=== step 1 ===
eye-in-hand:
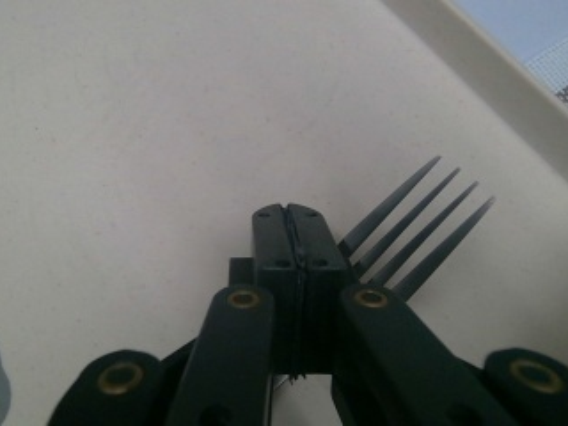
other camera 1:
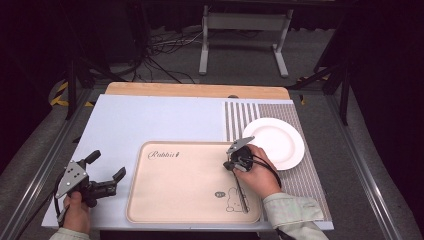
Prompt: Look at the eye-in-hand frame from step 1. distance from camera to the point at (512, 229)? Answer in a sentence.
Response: The point at (512, 229) sits 0.124 metres from the camera.

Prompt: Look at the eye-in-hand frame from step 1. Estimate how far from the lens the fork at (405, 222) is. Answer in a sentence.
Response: The depth of the fork at (405, 222) is 0.123 metres.

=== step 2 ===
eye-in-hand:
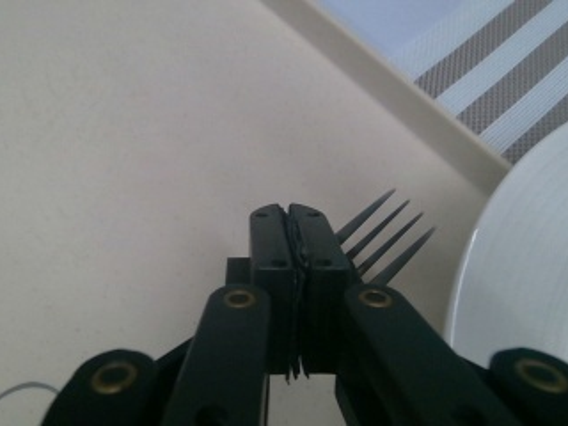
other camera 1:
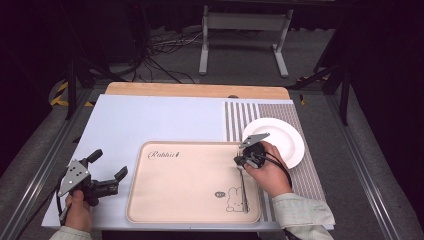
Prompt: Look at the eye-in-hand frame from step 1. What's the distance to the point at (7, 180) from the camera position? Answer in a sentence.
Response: The depth of the point at (7, 180) is 0.118 metres.

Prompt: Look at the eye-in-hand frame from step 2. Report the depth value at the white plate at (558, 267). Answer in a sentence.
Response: The white plate at (558, 267) is at a depth of 0.115 metres.

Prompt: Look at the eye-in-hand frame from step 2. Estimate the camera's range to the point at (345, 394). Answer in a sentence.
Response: The estimated depth of the point at (345, 394) from the camera is 0.074 metres.

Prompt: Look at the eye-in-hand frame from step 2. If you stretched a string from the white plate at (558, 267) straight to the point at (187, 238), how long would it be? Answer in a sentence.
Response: The point at (187, 238) lies at a distance from the white plate at (558, 267) of about 0.114 metres.

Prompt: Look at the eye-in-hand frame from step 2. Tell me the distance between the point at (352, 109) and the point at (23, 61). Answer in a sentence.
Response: Between the point at (352, 109) and the point at (23, 61), the distance is 0.143 metres.

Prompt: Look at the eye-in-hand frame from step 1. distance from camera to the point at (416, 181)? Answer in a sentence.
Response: From the lens, the point at (416, 181) is about 0.127 metres away.

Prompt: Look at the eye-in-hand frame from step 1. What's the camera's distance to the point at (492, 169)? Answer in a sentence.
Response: The estimated depth of the point at (492, 169) from the camera is 0.130 metres.

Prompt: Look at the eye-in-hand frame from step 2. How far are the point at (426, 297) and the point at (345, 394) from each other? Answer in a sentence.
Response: As the crow flies, the point at (426, 297) to the point at (345, 394) is 0.071 metres.

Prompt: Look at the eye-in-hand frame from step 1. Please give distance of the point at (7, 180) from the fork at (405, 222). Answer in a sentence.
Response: As the crow flies, the point at (7, 180) to the fork at (405, 222) is 0.128 metres.

